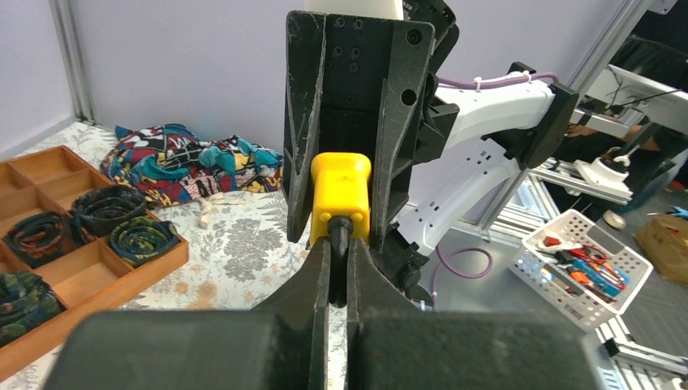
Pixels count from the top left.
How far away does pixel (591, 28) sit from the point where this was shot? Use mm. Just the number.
612
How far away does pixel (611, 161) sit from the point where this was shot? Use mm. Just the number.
1216
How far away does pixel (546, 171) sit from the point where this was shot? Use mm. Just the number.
1210
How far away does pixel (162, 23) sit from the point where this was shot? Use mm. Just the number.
715
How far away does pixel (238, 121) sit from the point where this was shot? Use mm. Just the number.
825
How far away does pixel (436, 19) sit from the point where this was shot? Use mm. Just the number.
255
